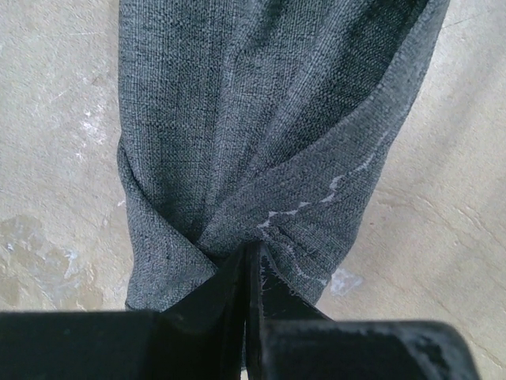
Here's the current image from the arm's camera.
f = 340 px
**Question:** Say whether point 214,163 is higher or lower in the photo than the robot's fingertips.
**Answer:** higher

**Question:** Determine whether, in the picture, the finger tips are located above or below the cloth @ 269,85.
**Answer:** below

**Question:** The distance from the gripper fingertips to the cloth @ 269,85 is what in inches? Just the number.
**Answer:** 2.7

